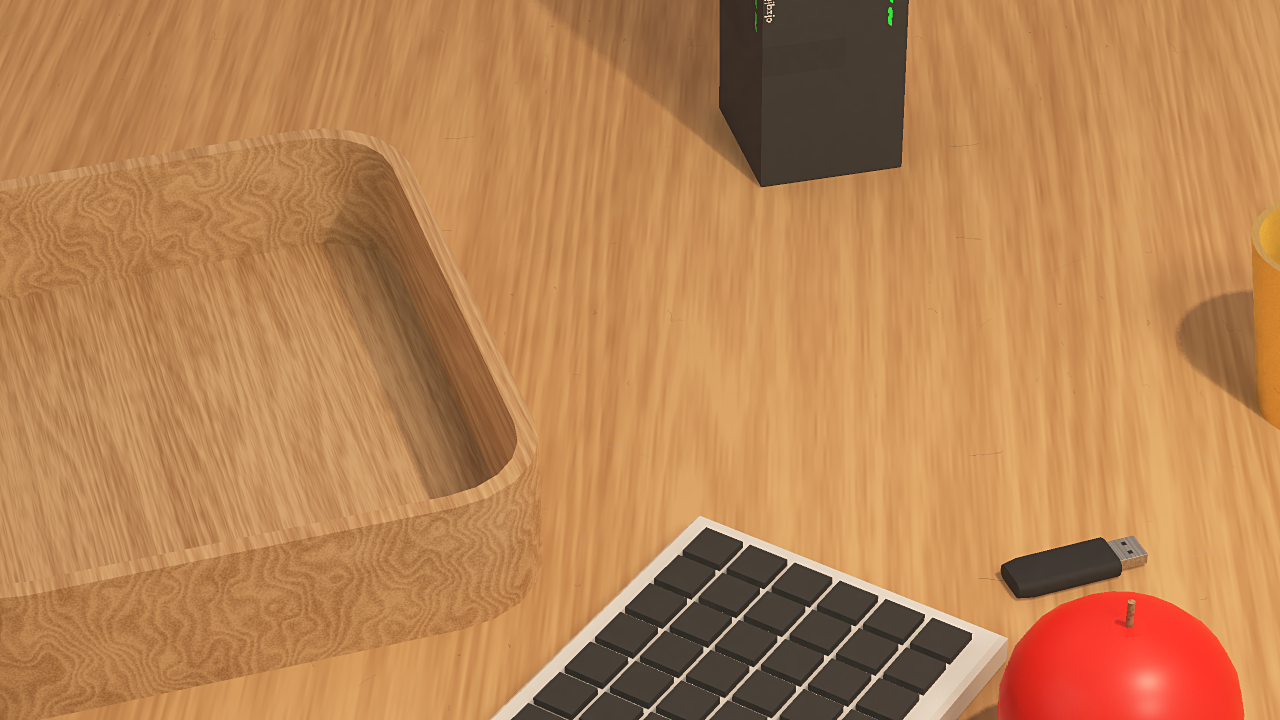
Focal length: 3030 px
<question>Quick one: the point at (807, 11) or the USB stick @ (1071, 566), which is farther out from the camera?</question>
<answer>The point at (807, 11)</answer>
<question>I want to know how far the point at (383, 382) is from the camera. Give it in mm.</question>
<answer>1216 millimeters</answer>
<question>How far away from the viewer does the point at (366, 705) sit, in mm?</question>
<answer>1064 millimeters</answer>
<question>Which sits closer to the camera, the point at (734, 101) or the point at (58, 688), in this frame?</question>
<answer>The point at (58, 688)</answer>
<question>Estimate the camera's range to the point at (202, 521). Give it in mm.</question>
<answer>1145 millimeters</answer>
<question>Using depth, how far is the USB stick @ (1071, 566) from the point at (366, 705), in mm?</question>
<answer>262 millimeters</answer>
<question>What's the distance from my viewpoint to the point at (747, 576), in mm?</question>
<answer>1093 millimeters</answer>
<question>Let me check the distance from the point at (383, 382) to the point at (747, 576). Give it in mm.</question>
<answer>200 millimeters</answer>
